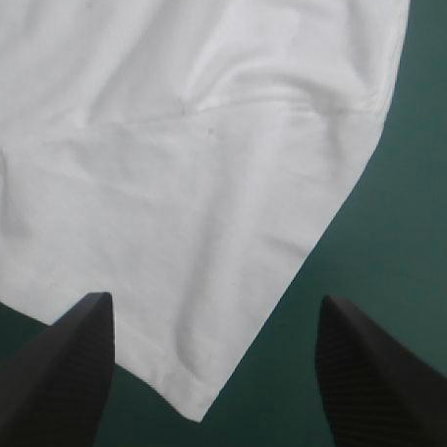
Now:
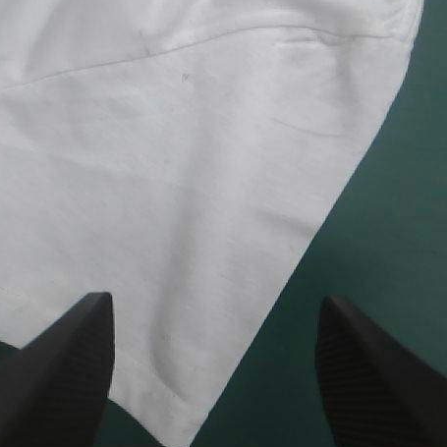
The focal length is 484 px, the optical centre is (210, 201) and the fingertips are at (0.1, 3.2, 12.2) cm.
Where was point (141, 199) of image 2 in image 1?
[172, 222]
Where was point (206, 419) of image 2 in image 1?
[217, 396]
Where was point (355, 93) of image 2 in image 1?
[340, 151]
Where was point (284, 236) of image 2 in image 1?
[283, 255]
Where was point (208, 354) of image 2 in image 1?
[221, 345]
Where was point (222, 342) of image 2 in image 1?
[232, 336]
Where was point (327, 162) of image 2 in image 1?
[318, 200]
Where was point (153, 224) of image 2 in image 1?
[181, 241]
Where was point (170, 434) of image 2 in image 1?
[188, 407]
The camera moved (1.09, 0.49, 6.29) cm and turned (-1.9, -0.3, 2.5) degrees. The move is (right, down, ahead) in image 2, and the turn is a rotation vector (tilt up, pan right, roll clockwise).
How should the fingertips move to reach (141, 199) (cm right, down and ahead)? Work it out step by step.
In image 1: (172, 222)
Lens distortion: small
With the camera's turn undone = (172, 222) rotated by (1.9, 0.3, -2.5) degrees = (175, 208)
Parallax in x = 175 - 141 = 34 px
Pixels from centre = 175 - 210 = -35 px
Depth = (focal length * move right - pixels from centre * move ahead) / parallax = (484 * 1.09 - (-35) * 6.29) / 34 = (527.56 - (-220.15)) / 34 = 747.71 / 34 = 22.0 cm
Right of the camera = (x - centre x) * depth / focal length = (141 - 210) * 22.0 / 484 = -3.1 cm
Down from the camera = (y - centre y) * depth / focal length = (199 - 201) * 22.0 / 484 = -0.1 cm
Offset = (right, down, depth) - fingertips = (-3.1, -0.1, 22.0) - (0.1, 3.2, 12.2) = (-3.2, -3.3, 9.8) cm
Would the fingertips close on that exact spot? no
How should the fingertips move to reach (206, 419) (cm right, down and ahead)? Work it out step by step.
In image 1: (217, 396)
Lens distortion: small
With the camera's turn undone = (217, 396) rotated by (1.9, 0.3, -2.5) degrees = (227, 377)
Parallax in y = 377 - 419 = -42 px
Pixels from centre = 377 - 201 = 176 px
Depth = (focal length * move down - pixels from centre * move ahead) / parallax = (484 * 0.49 - 176 * 6.29) / (-42) = (237.16 - 1107.04) / (-42) = -869.88 / (-42) = 20.7 cm
Right of the camera = (x - centre x) * depth / focal length = (206 - 210) * 20.7 / 484 = -0.2 cm
Down from the camera = (y - centre y) * depth / focal length = (419 - 201) * 20.7 / 484 = 9.3 cm
Offset = (right, down, depth) - fingertips = (-0.2, 9.3, 20.7) - (0.1, 3.2, 12.2) = (-0.3, 6.1, 8.5) cm
Would the fingertips close on that exact spot? no
